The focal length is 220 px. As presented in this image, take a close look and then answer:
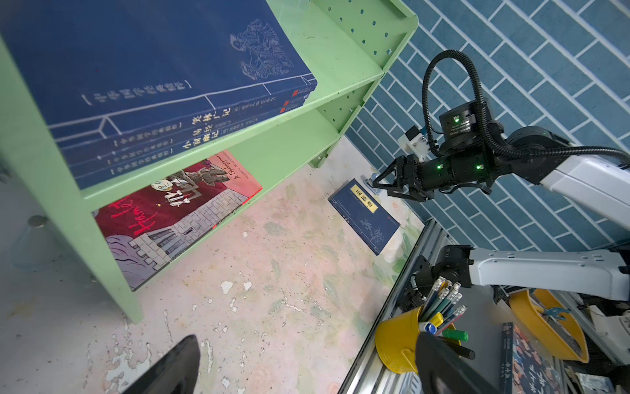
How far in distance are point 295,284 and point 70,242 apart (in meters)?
0.356

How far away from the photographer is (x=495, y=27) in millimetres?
524

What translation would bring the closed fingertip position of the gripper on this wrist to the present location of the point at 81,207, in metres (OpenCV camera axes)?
(-0.101, -0.055, 0.006)

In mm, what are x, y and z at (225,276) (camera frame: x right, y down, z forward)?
(-140, 98, 382)

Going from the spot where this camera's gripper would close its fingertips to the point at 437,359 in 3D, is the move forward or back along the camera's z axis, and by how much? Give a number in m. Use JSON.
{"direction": "back", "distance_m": 0.018}

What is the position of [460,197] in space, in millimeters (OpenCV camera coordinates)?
(500, -55, 717)

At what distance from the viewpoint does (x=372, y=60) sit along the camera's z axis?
42.6 centimetres

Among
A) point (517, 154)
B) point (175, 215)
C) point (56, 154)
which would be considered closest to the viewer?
point (56, 154)

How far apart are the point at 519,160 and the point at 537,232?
51.2cm

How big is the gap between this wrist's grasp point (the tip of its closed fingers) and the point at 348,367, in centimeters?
38.1

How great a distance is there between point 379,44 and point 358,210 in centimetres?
34.5

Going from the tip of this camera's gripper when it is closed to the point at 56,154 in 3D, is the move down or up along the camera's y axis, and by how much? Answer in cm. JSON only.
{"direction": "up", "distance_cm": 7.1}

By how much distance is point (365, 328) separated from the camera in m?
0.457

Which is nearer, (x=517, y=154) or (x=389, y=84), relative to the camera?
(x=517, y=154)

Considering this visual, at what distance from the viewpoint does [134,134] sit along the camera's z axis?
101 millimetres

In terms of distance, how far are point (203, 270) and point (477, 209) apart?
796 mm

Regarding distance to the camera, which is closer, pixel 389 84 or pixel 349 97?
pixel 349 97

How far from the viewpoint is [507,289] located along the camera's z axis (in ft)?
2.387

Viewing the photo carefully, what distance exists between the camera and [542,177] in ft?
0.966

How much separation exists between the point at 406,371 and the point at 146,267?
1.474 ft

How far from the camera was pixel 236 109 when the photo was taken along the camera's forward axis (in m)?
0.141

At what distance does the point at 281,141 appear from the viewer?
0.422 meters

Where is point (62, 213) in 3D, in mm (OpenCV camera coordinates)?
(-105, -1, 95)

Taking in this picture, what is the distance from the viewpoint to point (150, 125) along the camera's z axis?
104 millimetres

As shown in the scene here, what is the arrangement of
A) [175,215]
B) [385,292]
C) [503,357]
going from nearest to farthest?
1. [175,215]
2. [385,292]
3. [503,357]

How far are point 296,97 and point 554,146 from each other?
1.116 ft
